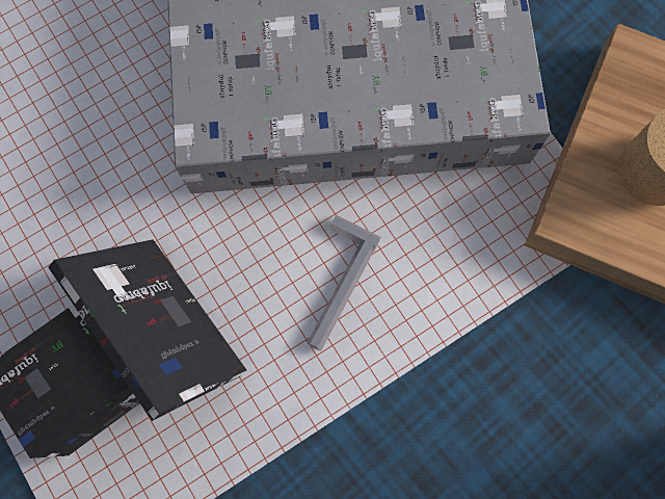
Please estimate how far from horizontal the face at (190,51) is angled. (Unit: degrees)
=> 0
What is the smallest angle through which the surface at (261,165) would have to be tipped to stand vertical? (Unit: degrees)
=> 0
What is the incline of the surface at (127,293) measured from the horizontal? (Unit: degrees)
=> 54
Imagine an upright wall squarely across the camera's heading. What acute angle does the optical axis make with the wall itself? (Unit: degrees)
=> 14
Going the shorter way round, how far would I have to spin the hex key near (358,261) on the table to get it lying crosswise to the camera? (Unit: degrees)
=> 62
